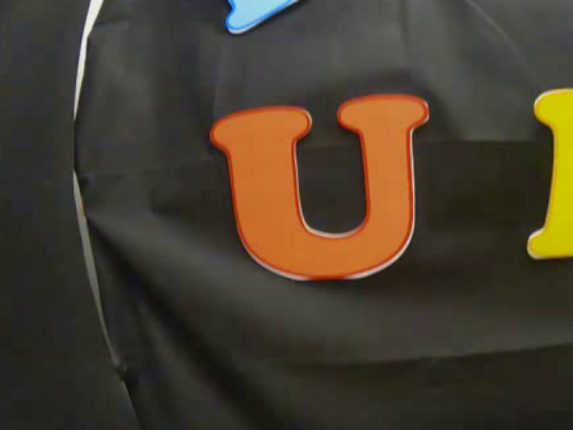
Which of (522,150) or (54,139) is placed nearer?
(522,150)

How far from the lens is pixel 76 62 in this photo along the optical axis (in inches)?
25.17

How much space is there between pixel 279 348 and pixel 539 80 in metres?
0.578

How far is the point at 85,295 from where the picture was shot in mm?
639

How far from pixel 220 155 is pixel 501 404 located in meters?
0.615

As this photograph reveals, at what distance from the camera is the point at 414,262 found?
55.2 centimetres

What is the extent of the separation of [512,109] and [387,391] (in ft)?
1.652

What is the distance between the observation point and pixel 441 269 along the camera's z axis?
543mm

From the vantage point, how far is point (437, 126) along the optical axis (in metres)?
0.521

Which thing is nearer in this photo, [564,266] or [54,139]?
[564,266]

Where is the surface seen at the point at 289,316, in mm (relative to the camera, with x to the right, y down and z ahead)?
(1, 168, 600)

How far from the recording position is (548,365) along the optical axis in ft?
1.650

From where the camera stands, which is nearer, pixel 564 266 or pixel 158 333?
pixel 564 266

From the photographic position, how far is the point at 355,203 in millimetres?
567

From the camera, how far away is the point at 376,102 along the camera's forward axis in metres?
0.543

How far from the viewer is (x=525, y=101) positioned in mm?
477

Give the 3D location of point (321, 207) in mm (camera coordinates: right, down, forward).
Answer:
(48, -12, 581)

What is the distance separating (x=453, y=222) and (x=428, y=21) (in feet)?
1.087

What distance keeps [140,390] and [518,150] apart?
76.1cm

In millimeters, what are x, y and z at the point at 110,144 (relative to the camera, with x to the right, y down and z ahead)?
(-298, -143, 654)

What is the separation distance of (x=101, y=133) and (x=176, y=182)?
183 mm
